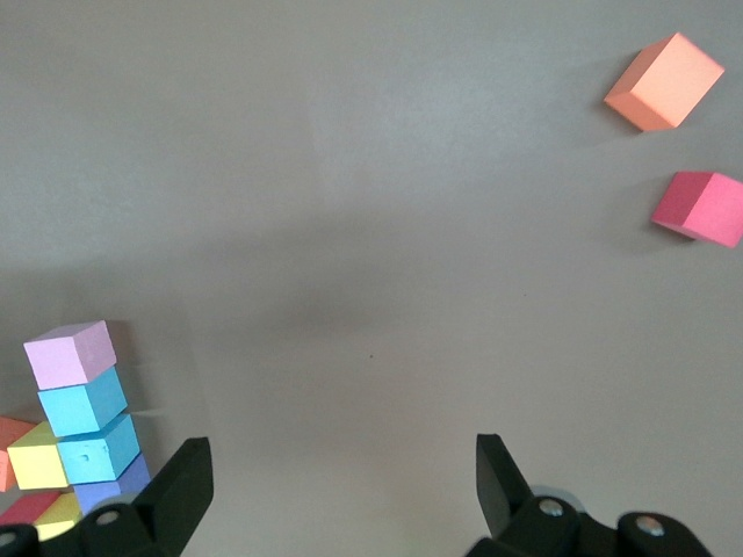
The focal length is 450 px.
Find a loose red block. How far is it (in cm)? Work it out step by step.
Pixel: (699, 208)
Opposite edges: (694, 238), (710, 172)
Span in pixels = sqrt((710 - 694)**2 + (238 - 172)**2) = 68 px
Physical span ~ 6.6 cm
Distance = focal length * physical span / span in pixels = 450 * 6.6 / 68 = 43.7 cm
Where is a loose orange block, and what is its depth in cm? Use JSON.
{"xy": [664, 81], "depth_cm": 42.1}
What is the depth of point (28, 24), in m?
0.485
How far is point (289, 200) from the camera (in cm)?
52.1
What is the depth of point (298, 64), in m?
0.484
